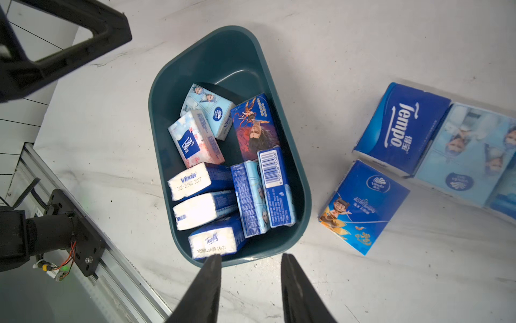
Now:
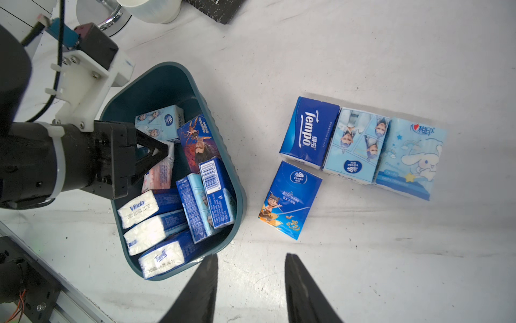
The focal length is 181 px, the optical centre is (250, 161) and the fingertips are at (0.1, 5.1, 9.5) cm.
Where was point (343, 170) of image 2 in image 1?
[443, 184]
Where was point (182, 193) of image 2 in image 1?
[237, 180]
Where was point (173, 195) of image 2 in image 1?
[222, 171]
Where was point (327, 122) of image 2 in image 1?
[430, 120]
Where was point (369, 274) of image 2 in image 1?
[448, 310]
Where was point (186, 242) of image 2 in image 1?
[237, 230]
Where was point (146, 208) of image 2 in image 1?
[198, 181]
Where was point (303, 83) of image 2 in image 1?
[393, 65]
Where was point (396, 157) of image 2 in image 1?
out of view
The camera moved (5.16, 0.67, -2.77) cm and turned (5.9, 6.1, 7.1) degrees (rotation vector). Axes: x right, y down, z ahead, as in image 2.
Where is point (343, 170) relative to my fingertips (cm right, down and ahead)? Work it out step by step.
Same point in image 1: (443, 184)
Lens distortion: small
Without the rotation = (443, 184) rotated by (-5.9, -6.1, -7.1) degrees = (410, 179)
Shift in x = 410 - 343 = 67 px
Pixels from centre = 410 - 250 = 160 px
Depth = (focal length * move right - pixels from centre * move ahead) / shift = (181 * 5.16 - 160 * (-2.77)) / 67 = (933.96 - (-443.2)) / 67 = 1377.16 / 67 = 20.6 cm
Right of the camera = (x - centre x) * depth / focal length = (343 - 250) * 20.6 / 181 = 10.6 cm
Down from the camera = (y - centre y) * depth / focal length = (170 - 161) * 20.6 / 181 = 1.0 cm
From the fingertips = (right, down, depth) - fingertips = (10.6, 1.0, 20.6) - (0.1, 5.1, 9.5) = (10.5, -4.1, 11.1) cm
Is that point where the fingertips would close? no
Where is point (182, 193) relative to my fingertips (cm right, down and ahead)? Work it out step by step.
Same point in image 1: (237, 180)
Lens distortion: small
Without the rotation = (237, 180) rotated by (-5.9, -6.1, -7.1) degrees = (221, 202)
Shift in x = 221 - 182 = 39 px
Pixels from centre = 221 - 250 = -29 px
Depth = (focal length * move right - pixels from centre * move ahead) / shift = (181 * 5.16 - (-29) * (-2.77)) / 39 = (933.96 - 80.33) / 39 = 853.63 / 39 = 21.9 cm
Right of the camera ≈ -8.2 cm
Down from the camera ≈ 3.6 cm
From the fingertips = (right, down, depth) - fingertips = (-8.2, 3.6, 21.9) - (0.1, 5.1, 9.5) = (-8.3, -1.5, 12.4) cm
Is that point where the fingertips would close? no
